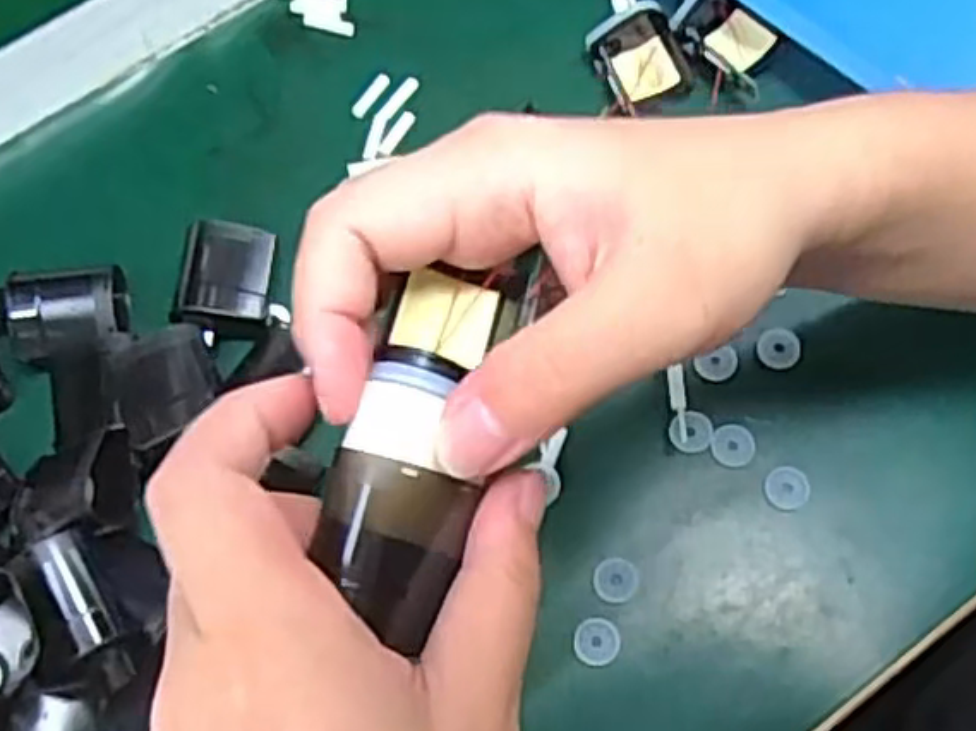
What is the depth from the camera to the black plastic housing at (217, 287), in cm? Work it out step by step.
Edges: (238, 223), (216, 336)
True span across the line of sight ≈ 4.7 cm
Apparent span = √((238 − 216)² + (336 − 223)²) = 115 px
Focal length ≈ 1070 px
Distance from the camera = focal length × true span ÷ apparent span = 1070 × 4.7 ÷ 115 = 43.7 cm
